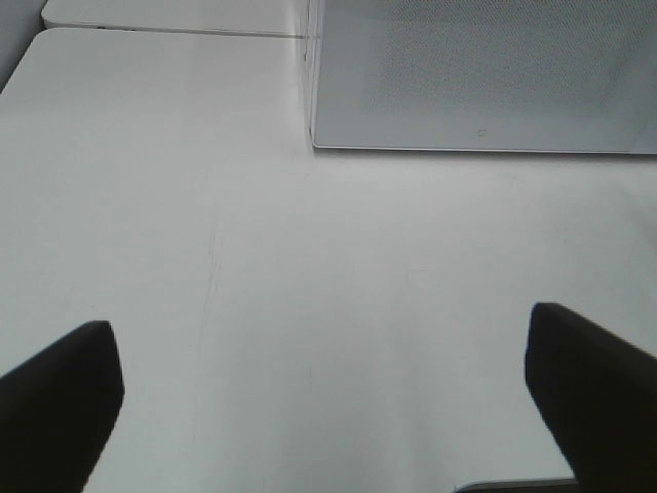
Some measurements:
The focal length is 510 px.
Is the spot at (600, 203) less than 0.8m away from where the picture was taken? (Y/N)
Y
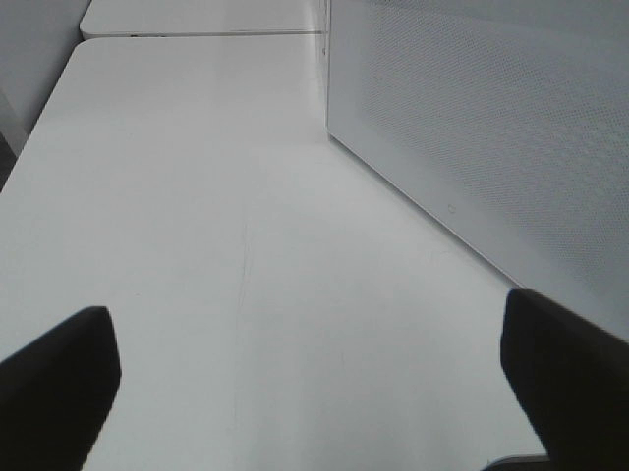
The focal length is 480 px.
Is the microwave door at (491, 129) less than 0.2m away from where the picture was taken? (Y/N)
N
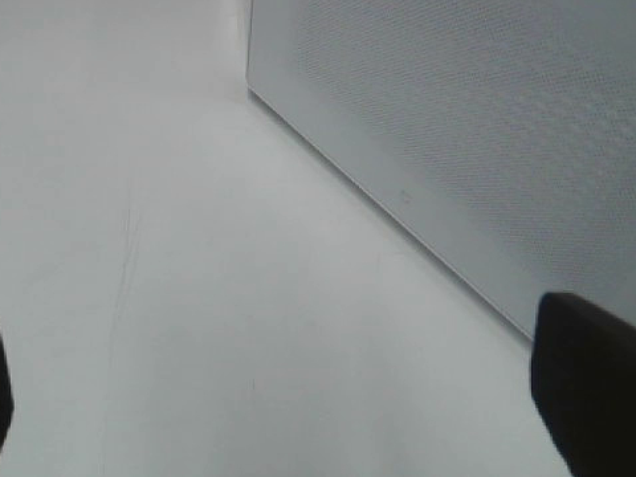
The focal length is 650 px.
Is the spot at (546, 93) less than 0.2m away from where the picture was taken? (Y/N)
N
